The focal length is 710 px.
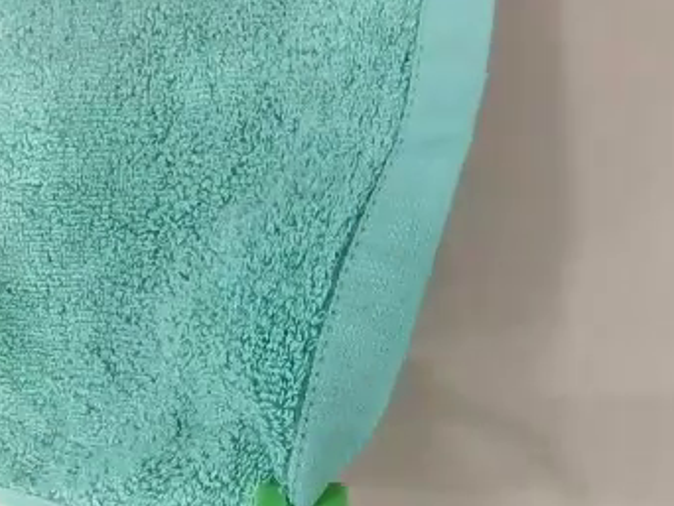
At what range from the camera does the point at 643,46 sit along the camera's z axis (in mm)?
173

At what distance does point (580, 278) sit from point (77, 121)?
0.472ft

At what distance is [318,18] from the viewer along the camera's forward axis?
17.6 cm

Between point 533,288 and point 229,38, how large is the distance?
103mm

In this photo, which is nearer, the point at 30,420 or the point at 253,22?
the point at 253,22

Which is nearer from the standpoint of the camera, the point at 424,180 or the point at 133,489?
the point at 424,180

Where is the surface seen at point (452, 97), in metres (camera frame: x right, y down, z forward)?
(0.028, -0.038, 0.170)

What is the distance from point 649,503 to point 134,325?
0.524ft

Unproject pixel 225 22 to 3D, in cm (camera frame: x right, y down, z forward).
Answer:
(-2.9, -6.1, 18.1)

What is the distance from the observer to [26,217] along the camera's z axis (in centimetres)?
19.5

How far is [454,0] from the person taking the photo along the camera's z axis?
6.65 inches

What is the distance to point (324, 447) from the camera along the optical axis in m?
0.149

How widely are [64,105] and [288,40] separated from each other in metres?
0.066

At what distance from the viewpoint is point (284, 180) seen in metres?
0.181

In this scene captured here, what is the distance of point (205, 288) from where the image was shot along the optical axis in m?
0.187

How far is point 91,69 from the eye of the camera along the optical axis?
0.187m

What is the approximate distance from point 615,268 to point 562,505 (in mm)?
71

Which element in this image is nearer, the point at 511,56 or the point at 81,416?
the point at 511,56

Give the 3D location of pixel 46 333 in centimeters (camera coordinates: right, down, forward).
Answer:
(-8.5, 2.2, 19.7)

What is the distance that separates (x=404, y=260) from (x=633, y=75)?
8.0 cm

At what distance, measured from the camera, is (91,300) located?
0.636ft
